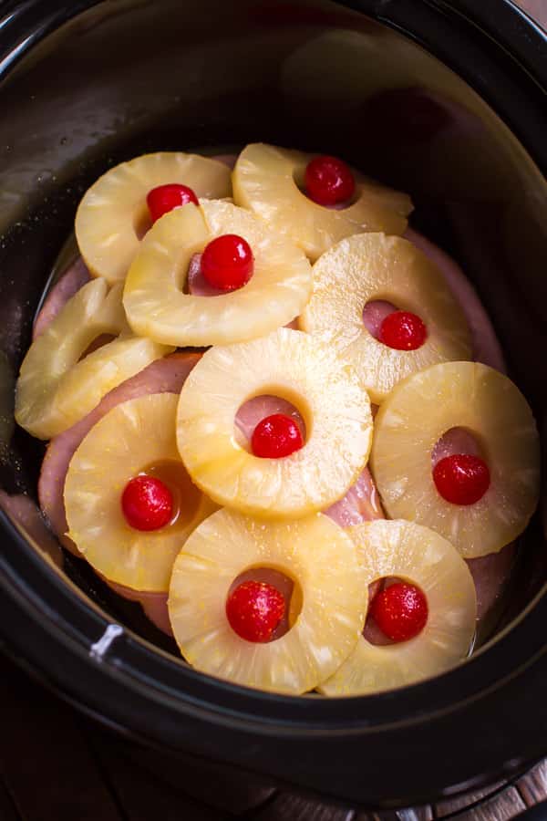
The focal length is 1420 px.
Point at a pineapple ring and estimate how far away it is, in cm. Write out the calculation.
Pixel: (295, 560)
Opposite edges: (170, 591), (365, 607)
Apparent size = √((365 - 170)² + (607 - 591)²) = 196 px
Real size ≈ 8.0 cm
Distance from the camera = focal length × real size / apparent size = 1420 × 8.0 / 196 = 58.0 cm
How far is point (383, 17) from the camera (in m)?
0.639
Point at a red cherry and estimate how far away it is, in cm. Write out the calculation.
Pixel: (255, 610)
Opposite edges: (251, 640), (259, 582)
Apparent size = √((259 - 251)² + (640 - 582)²) = 59 px
Real size ≈ 2.4 cm
Distance from the camera = focal length × real size / apparent size = 1420 × 2.4 / 59 = 57.8 cm
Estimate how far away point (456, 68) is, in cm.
63.2
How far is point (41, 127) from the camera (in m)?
0.659
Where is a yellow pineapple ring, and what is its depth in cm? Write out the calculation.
Pixel: (107, 484)
Opposite edges: (127, 587), (130, 400)
Apparent size = √((130 - 127)² + (587 - 400)²) = 187 px
Real size ≈ 7.9 cm
Distance from the camera = focal length × real size / apparent size = 1420 × 7.9 / 187 = 60.0 cm
